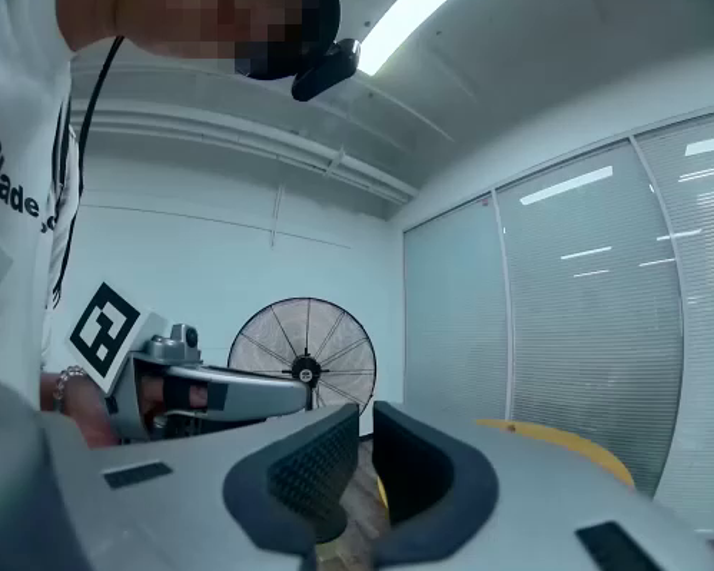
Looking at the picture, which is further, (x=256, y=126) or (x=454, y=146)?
(x=454, y=146)

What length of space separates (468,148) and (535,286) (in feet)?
4.876

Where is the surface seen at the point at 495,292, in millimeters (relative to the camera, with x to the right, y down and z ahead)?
(1059, 50, 1479)

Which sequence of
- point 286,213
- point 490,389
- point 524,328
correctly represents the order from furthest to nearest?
1. point 286,213
2. point 490,389
3. point 524,328

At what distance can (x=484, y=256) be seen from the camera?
5.245 feet

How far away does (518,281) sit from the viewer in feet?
4.376

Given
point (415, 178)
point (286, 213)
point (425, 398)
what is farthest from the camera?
point (415, 178)

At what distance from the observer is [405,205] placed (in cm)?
248.9

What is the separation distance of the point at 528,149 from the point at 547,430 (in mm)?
1958

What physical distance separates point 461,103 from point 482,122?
1.605 feet

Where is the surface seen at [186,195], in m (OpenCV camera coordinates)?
(-1.551, -0.827, 1.618)

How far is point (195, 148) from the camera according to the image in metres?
1.695

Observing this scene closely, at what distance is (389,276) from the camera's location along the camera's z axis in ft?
8.382

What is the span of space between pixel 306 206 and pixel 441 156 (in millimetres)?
1560

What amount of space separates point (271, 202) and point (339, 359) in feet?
5.572

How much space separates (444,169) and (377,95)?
1.142m

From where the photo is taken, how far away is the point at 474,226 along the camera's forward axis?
5.592 ft

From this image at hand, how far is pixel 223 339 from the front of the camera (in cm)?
160.9

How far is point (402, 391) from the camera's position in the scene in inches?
84.85

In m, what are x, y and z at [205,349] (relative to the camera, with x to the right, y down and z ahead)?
(-1.233, 0.513, 1.519)

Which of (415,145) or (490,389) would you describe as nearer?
(490,389)

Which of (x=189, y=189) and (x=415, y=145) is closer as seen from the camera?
(x=189, y=189)

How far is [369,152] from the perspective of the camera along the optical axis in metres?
2.553
